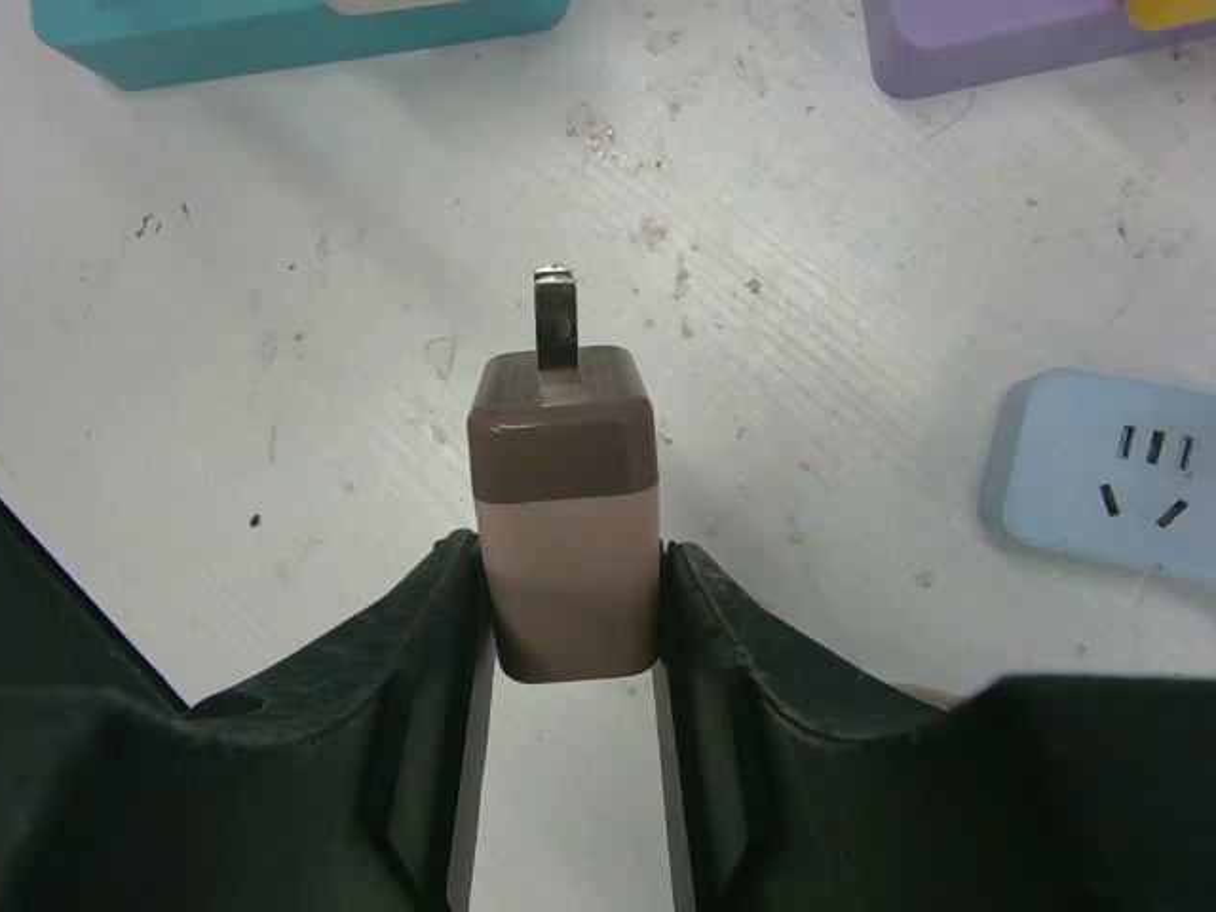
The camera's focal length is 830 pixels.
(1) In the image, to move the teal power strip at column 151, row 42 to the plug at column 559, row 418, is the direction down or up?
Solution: down
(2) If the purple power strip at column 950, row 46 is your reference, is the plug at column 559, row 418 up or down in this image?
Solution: down
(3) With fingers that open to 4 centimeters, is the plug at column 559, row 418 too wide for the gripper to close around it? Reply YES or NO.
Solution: NO
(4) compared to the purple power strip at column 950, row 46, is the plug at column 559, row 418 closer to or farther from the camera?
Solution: closer
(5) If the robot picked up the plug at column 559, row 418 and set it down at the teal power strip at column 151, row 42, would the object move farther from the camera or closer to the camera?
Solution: farther
